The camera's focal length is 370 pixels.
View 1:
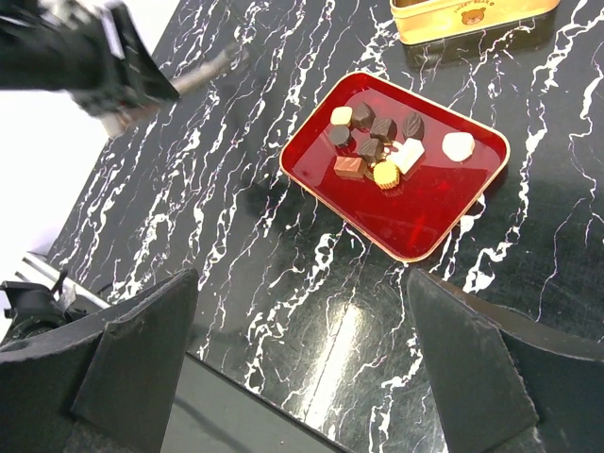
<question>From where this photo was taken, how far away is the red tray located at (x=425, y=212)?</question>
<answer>approx. 401 mm</answer>
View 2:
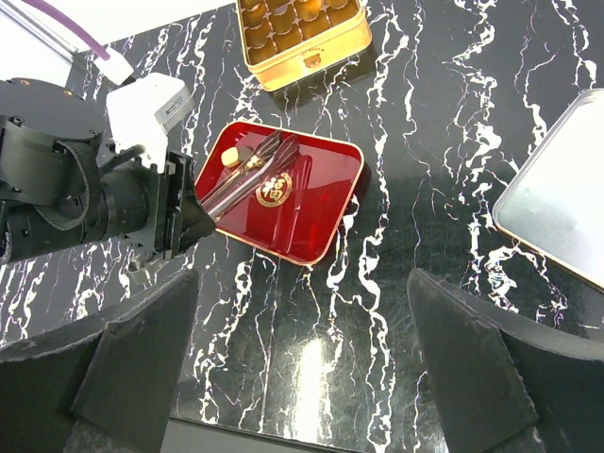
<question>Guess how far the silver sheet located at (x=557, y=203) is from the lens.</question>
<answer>approx. 376 mm</answer>
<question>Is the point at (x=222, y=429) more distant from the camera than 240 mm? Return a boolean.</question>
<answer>true</answer>
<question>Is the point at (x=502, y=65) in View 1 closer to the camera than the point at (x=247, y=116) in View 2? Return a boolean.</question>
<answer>true</answer>
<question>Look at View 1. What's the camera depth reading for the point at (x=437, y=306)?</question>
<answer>approx. 118 mm</answer>
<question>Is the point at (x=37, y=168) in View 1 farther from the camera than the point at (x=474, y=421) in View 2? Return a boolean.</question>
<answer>true</answer>
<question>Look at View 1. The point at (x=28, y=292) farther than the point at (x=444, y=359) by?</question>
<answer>approx. 334 mm</answer>
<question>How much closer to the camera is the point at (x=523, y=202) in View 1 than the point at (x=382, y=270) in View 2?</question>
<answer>65 mm</answer>
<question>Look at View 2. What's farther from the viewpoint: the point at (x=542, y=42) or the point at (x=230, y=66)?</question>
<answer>the point at (x=230, y=66)</answer>
